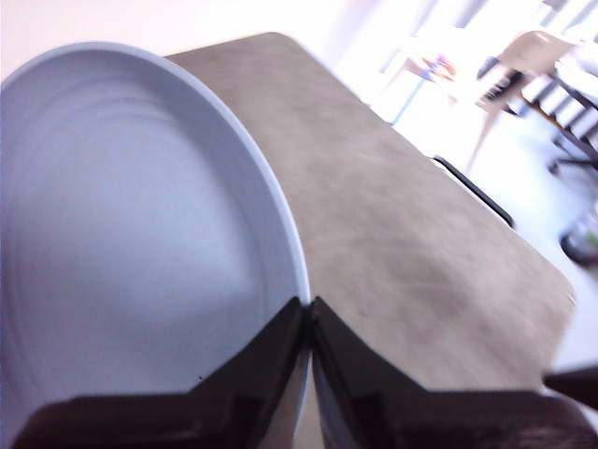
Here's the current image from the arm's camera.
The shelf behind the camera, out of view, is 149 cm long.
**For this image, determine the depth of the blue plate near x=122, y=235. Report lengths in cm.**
17.5

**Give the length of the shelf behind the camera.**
149 cm

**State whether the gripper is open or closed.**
The gripper is closed on the plate's rim.

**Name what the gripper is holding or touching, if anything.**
The rim of a plate

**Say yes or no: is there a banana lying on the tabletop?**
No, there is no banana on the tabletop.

